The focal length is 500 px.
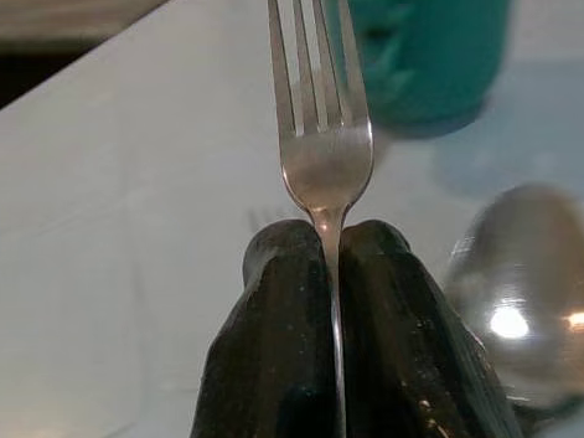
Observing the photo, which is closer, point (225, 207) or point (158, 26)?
point (225, 207)

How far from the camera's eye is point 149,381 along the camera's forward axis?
147mm

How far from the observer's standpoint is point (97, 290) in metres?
0.178

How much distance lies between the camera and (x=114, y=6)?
0.470 meters

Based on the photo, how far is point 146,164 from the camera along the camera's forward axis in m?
0.240

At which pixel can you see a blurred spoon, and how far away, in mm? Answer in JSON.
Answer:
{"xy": [532, 295], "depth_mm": 124}

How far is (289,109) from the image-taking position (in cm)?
12.9

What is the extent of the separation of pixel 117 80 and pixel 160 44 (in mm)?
61

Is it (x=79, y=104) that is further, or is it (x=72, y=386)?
(x=79, y=104)

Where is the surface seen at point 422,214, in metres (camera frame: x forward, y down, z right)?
(0.179, -0.002, 0.046)

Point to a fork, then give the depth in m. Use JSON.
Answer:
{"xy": [322, 123], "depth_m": 0.124}

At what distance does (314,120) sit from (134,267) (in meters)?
0.097

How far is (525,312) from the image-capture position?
0.400ft

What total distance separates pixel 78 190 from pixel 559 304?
0.658ft

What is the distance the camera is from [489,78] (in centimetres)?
19.6

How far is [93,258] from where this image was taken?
7.57 inches

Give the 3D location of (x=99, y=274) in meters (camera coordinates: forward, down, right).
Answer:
(0.185, 0.021, -0.072)

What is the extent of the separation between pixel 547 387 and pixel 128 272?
0.138 metres

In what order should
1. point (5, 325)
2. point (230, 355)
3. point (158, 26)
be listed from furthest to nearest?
point (158, 26)
point (5, 325)
point (230, 355)
